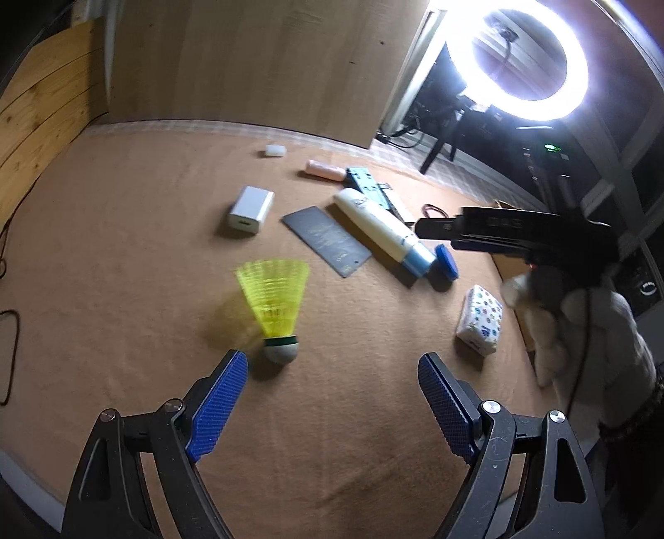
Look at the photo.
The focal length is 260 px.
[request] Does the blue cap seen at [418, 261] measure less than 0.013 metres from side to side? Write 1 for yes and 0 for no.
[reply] 0
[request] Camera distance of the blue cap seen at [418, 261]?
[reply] About 0.273 metres
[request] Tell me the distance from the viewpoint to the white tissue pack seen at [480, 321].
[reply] About 0.254 metres
